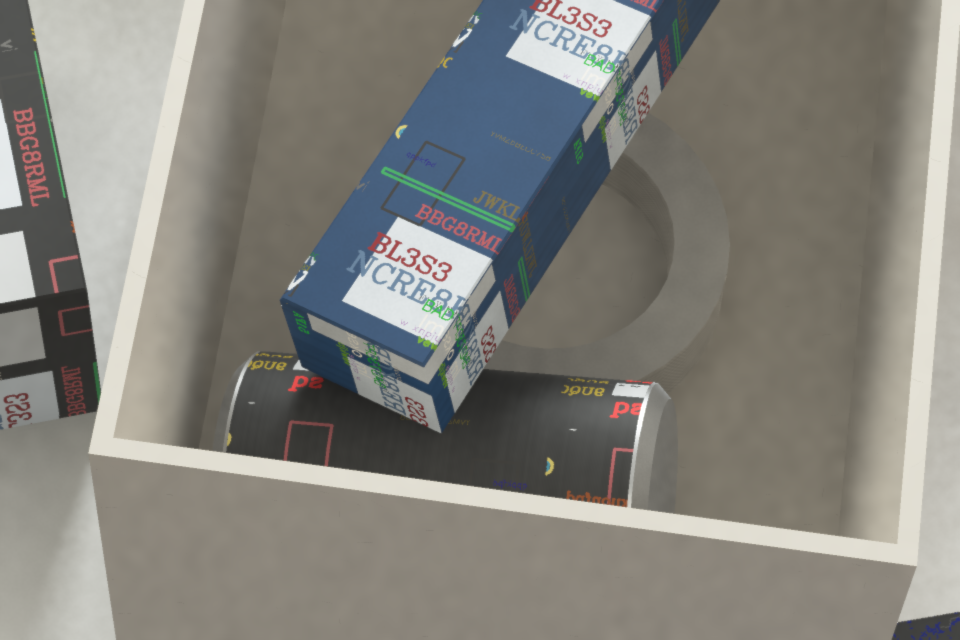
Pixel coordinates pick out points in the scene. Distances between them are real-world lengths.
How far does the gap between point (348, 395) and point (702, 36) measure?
0.211 metres

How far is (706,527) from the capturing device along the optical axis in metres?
0.816

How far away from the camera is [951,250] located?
105.3 cm

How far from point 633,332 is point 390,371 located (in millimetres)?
117

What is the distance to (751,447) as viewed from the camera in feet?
3.328

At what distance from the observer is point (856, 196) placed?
105.8cm

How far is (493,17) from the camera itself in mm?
948

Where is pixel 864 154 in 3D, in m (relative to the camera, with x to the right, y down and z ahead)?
(0.120, -0.052, 1.065)

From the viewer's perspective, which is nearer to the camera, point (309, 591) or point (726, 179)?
point (309, 591)

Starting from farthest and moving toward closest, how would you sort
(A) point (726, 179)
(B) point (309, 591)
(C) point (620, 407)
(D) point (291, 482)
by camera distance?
(A) point (726, 179) → (C) point (620, 407) → (B) point (309, 591) → (D) point (291, 482)

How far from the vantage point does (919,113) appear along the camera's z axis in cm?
91.5

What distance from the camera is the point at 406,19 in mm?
1084

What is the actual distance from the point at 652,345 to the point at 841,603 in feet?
0.594

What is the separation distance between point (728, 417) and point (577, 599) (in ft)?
0.577

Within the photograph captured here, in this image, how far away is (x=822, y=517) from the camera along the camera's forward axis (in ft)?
3.294

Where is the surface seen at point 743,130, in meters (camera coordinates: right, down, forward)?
(0.082, -0.059, 1.068)

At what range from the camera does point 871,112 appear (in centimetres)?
107.3

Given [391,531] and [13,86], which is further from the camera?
[13,86]

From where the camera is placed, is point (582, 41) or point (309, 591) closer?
point (309, 591)

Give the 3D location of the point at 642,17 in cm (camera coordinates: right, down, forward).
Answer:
(4.5, -8.3, 94.2)

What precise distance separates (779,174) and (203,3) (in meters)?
0.245

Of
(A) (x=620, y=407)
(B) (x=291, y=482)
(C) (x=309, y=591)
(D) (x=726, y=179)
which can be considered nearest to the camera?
(B) (x=291, y=482)

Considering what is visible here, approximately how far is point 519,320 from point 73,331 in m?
0.142
